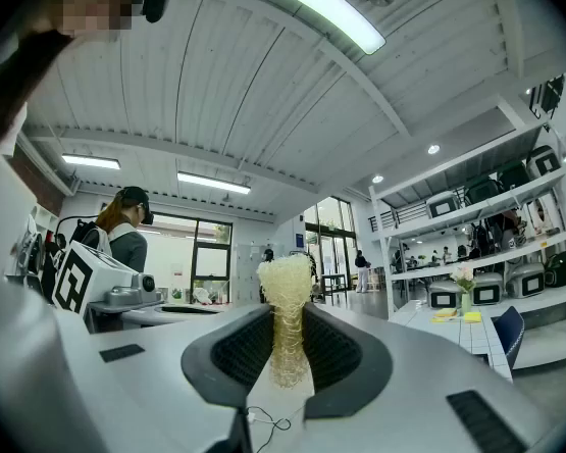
Depth reading at the scrubber at x=287, y=301? (in metres) Just the number. Answer: 0.10
Quick one: point x=371, y=101 nearer the lens than point x=246, y=250? Answer: yep
Which lies at the greater depth: point x=207, y=146 or point x=295, y=227? Answer: point x=295, y=227
Is the camera more than 5 m away from point x=372, y=230? Answer: yep
